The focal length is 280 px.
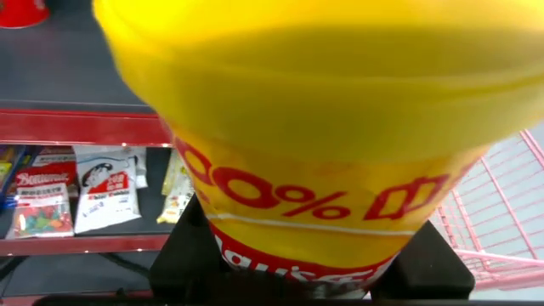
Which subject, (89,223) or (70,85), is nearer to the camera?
(70,85)

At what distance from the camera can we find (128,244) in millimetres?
654

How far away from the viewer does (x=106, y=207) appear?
25.05 inches

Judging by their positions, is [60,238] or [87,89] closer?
[87,89]

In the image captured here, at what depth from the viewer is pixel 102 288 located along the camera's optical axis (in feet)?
2.996

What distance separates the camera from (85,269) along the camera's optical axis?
3.057 feet

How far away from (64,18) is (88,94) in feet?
0.570

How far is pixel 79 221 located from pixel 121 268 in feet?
1.316

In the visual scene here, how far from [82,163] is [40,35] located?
0.373 metres

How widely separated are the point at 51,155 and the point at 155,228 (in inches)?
12.56

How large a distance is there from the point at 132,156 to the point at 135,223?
6.40 inches

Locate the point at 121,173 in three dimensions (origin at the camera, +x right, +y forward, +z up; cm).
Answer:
(-35.7, 66.3, -4.1)

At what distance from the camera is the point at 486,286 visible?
1.891 ft

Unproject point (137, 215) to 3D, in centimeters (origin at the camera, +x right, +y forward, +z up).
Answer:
(-31.5, 65.1, -13.8)

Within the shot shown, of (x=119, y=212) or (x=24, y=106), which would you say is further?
(x=119, y=212)

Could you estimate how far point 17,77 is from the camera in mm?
315

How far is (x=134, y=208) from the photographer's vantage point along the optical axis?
25.60 inches

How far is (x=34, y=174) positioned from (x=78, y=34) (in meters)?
0.443

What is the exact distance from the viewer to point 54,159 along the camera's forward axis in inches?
26.49

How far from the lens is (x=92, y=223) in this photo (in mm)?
628

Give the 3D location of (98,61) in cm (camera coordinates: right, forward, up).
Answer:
(-21.6, 34.4, 11.8)
